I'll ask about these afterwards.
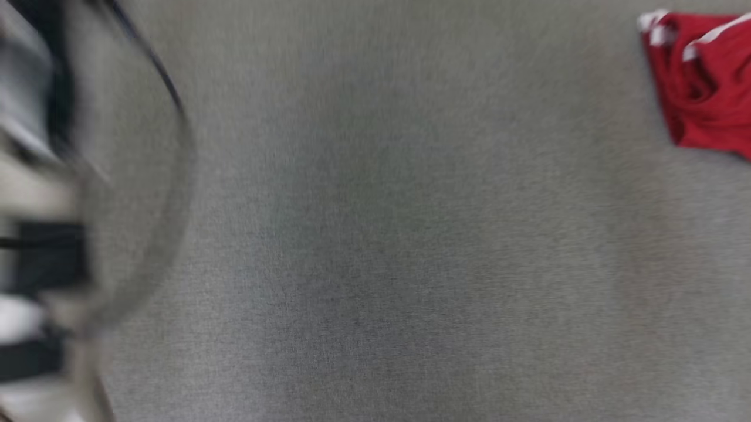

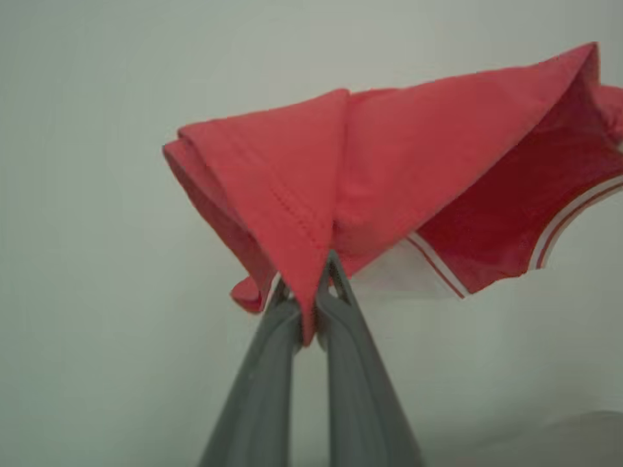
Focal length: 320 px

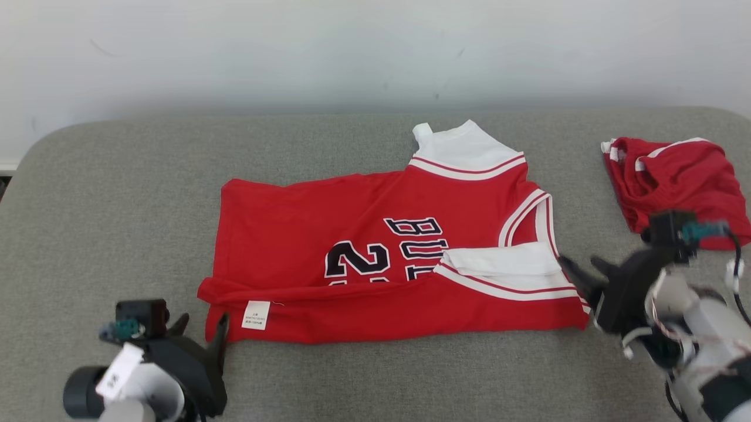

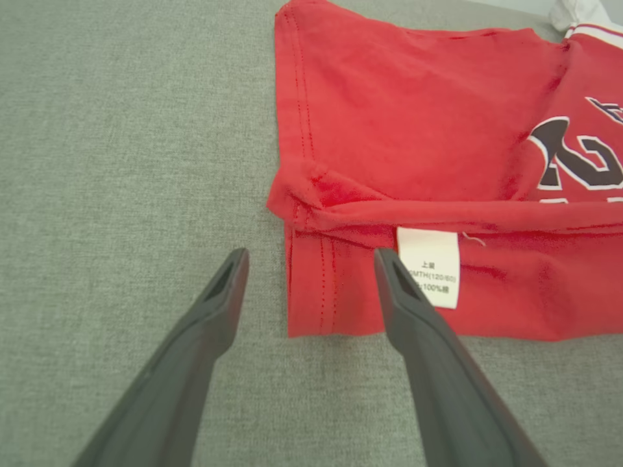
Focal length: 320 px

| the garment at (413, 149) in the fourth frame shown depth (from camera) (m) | 0.17 |
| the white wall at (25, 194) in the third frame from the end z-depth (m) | 0.32 |
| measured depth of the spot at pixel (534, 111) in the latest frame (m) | 0.19 |
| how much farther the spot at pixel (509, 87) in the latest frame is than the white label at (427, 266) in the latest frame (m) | 0.07 |
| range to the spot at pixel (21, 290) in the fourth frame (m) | 0.12 |
